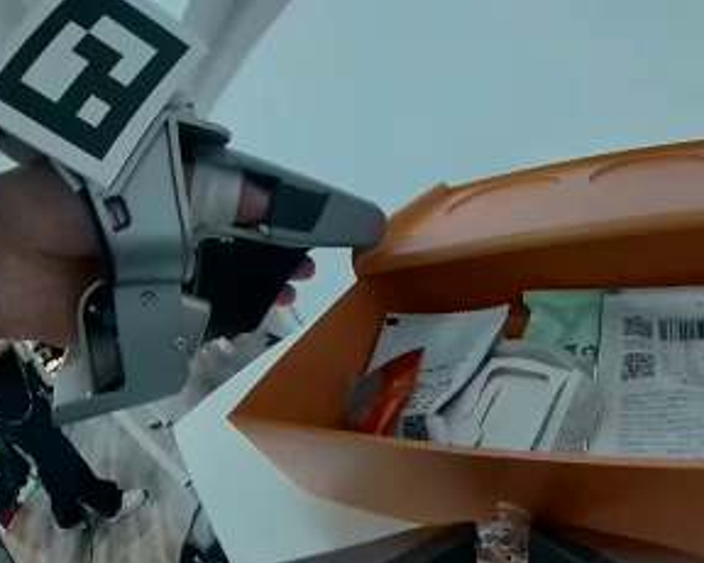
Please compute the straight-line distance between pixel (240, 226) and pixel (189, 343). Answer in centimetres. 4.9 cm
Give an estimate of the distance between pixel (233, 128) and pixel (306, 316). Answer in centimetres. 90.7 cm
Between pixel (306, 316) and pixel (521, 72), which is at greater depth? pixel (306, 316)
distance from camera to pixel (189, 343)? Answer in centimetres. 15.0 cm
